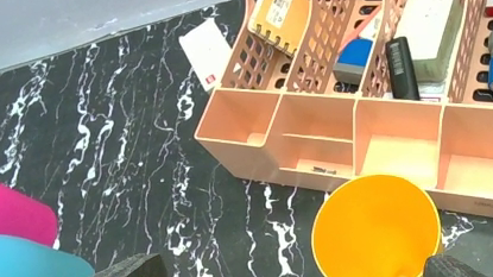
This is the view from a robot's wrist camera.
With 21 inches more along my pointing direction, would I still be short of the organiser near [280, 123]? True or false?
=> False.
Which way to the organiser from the tool tip, left or right? Tell me briefly.
=> Hmm, left.
